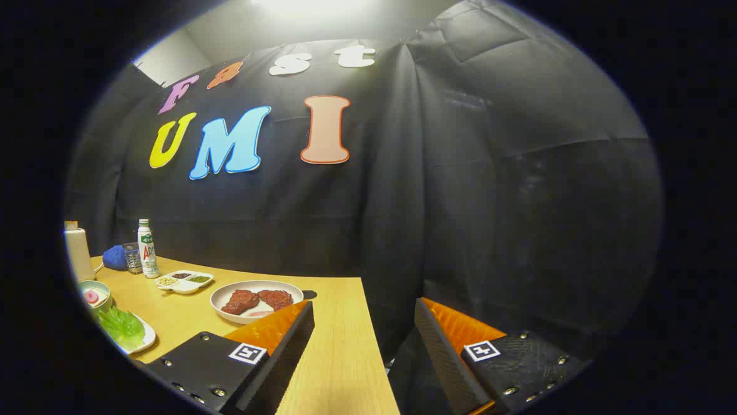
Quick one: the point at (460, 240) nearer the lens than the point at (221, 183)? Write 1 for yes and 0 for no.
1

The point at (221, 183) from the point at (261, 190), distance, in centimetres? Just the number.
19.8

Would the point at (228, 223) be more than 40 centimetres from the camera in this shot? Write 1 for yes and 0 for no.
1

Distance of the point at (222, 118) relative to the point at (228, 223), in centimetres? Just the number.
55.0

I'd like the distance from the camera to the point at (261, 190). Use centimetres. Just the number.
65.4

